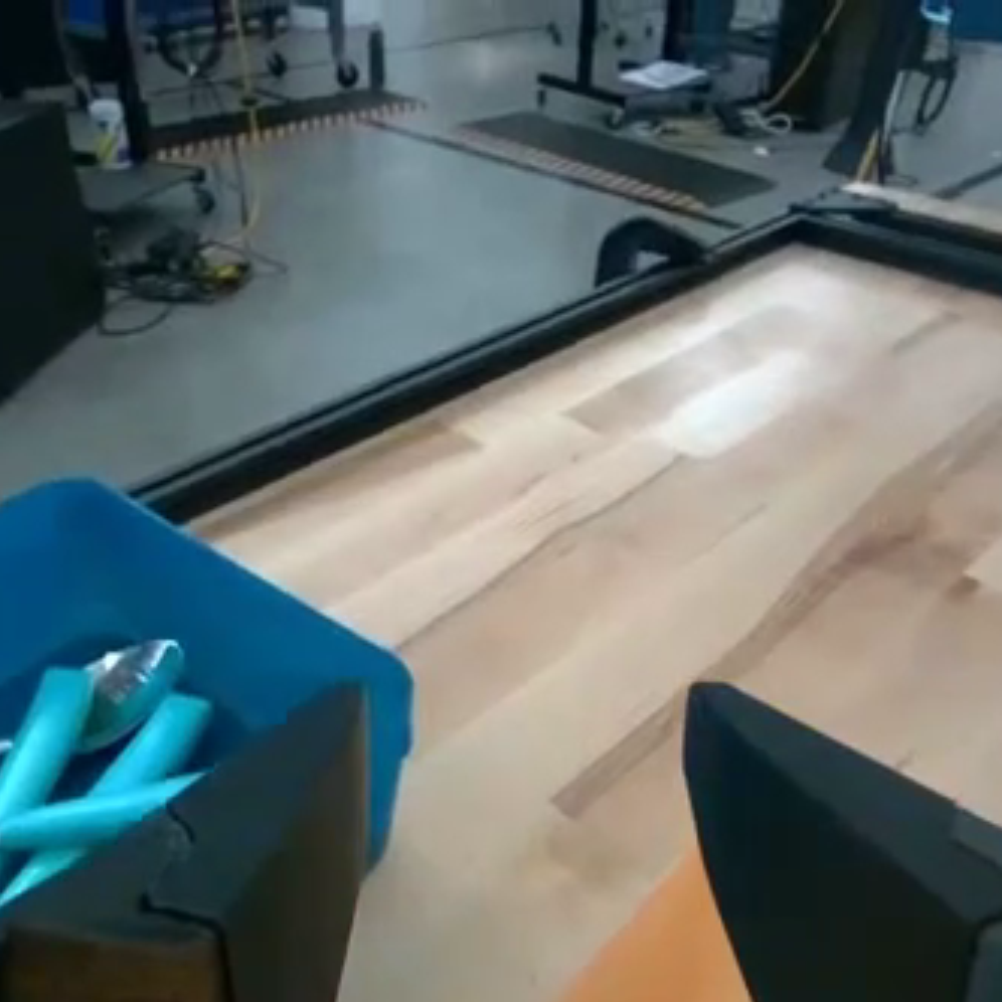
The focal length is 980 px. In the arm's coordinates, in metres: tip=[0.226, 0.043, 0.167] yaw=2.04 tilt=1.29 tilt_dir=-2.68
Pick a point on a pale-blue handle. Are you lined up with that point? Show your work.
Pale-blue handle: pixel (58, 710)
Going straight down, the gripper lands: below the picture
Gap right in the picture ≈ -0.137 m
Gap up in the picture ≈ 0.163 m
Picture right, in the arm's axes = (cos(yaw), sin(yaw)) = (cos(2.04), sin(2.04)) = (-0.452, 0.892)
Picture up, in the arm's axes = (-sin(yaw), cos(yaw)) = (-0.892, -0.452)
Move = gap right · picture right + gap up · picture up = -0.137 · (-0.452, 0.892) + 0.163 · (-0.892, -0.452) = (-0.083, -0.196) m
New position = tip + move = (0.226, 0.043) + (-0.083, -0.196) = (0.143, -0.153) m
Length of the move = √((-0.083)² + (-0.196)²) = 0.213 m
Lined up (within 0.02 m)? 0.213 ≥ 0.02, so no
